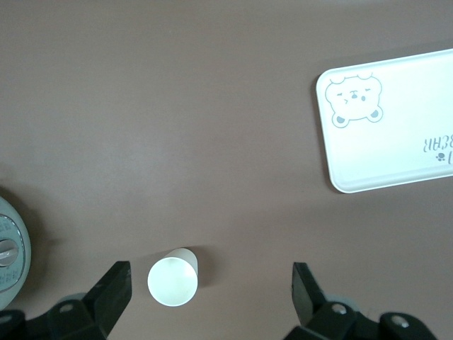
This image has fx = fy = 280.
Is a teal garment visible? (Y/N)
N

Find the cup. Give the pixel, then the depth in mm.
column 172, row 281, 421 mm

